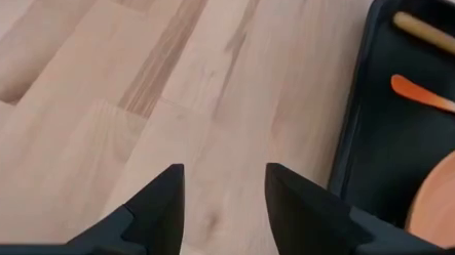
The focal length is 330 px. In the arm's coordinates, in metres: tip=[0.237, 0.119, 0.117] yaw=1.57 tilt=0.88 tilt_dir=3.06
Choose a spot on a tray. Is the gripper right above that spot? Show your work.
Tray: at (375, 138)
Spot straight below the gripper: (189, 242)
Error right in the picture ~ 0.156 m
Error up in the picture ~ 0.087 m
Picture right, in the arm's axes = (cos(yaw), sin(yaw)) = (cos(1.57), sin(1.57)) = (0.001, 1.000)
Picture up, in the arm's axes = (-sin(yaw), cos(yaw)) = (-1.000, 0.001)
Move = error right * picture right + error up * picture up = 0.156 * (0.001, 1.000) + 0.087 * (-1.000, 0.001) = (-0.087, 0.156) m
New position = tip + move = (0.237, 0.119) + (-0.087, 0.156) = (0.150, 0.275) m
Length of the move = sqrt((-0.087)**2 + 0.156**2) = 0.179 m
Lined up (within 0.02 m)? 0.179 >= 0.02, so no
